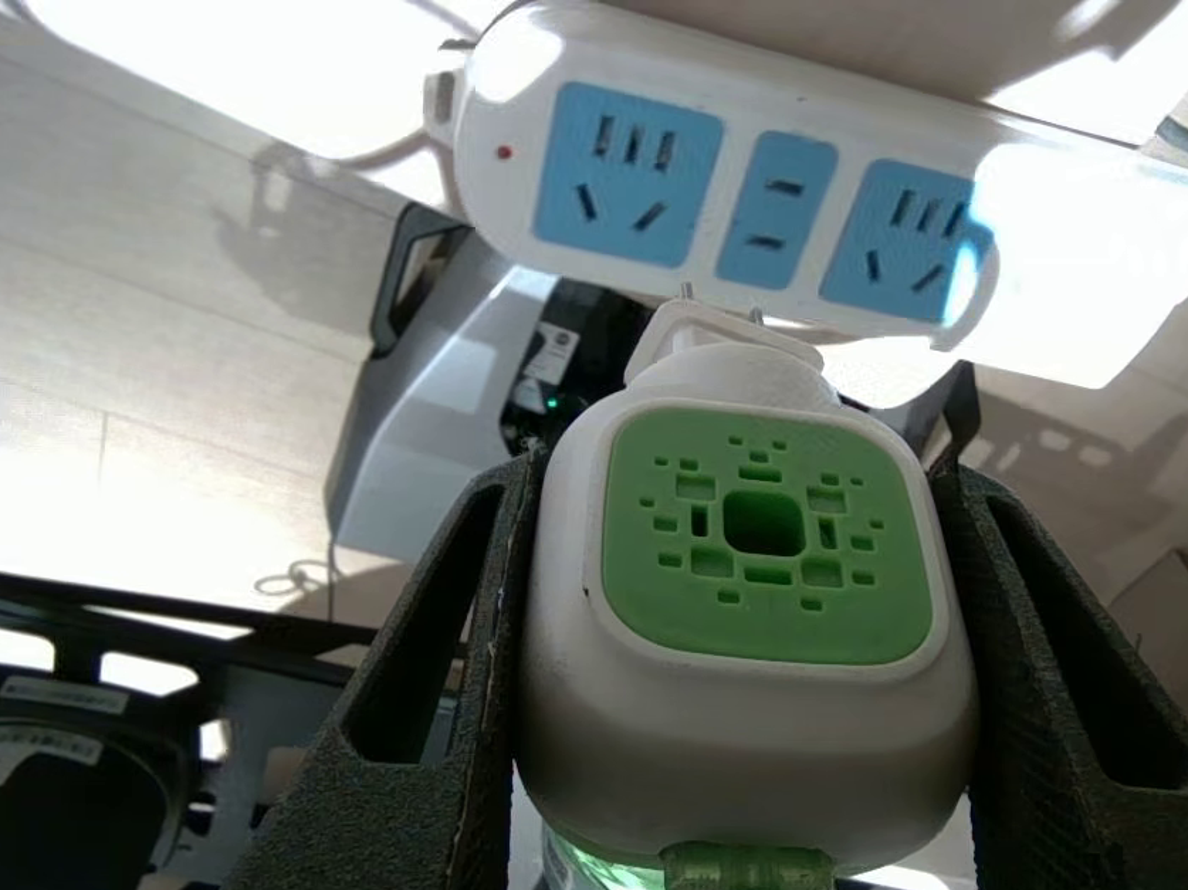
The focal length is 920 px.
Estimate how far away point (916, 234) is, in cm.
21.5
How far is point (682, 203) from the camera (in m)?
0.209
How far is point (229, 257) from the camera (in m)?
1.040
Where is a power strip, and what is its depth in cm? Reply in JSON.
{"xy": [679, 158], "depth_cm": 20.4}
